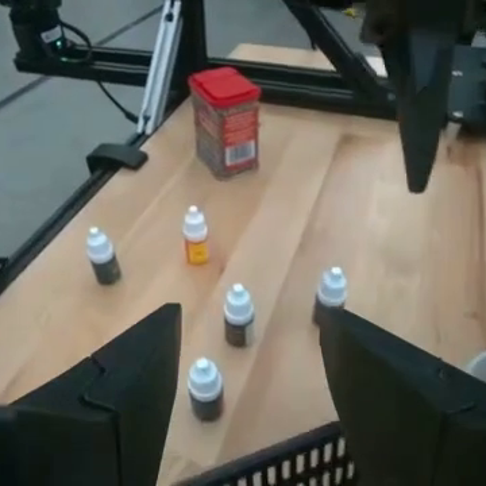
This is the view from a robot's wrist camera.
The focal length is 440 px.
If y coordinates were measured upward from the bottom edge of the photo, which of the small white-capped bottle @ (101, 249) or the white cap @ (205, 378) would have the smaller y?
The white cap.
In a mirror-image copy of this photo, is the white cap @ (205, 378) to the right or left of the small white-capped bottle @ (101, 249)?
Left.
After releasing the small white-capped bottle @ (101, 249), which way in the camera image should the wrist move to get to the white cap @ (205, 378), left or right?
Right.
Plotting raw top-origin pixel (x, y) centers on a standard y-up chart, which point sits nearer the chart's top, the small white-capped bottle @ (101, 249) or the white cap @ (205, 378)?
The white cap.
